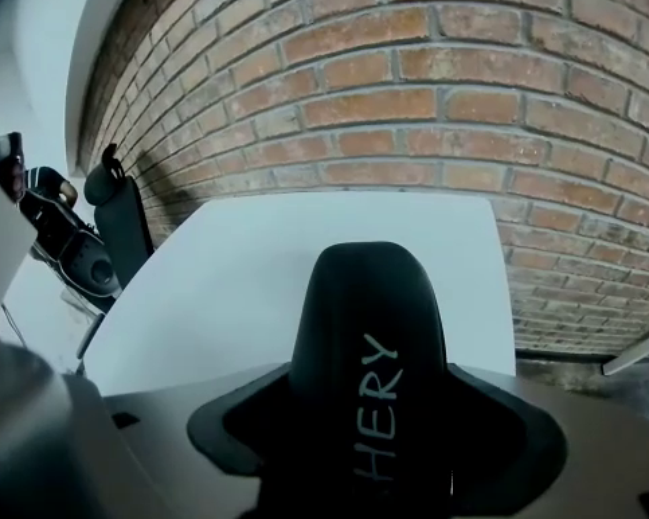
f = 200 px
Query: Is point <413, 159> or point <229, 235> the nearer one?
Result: point <413, 159>
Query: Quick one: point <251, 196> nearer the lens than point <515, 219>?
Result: Nope
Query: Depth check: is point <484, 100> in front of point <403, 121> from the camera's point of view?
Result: Yep
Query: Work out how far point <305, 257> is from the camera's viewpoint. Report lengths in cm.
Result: 31.8
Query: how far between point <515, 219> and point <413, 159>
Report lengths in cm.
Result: 23.1
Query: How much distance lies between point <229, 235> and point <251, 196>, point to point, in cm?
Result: 16.3
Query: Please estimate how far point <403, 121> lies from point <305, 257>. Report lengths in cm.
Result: 26.7
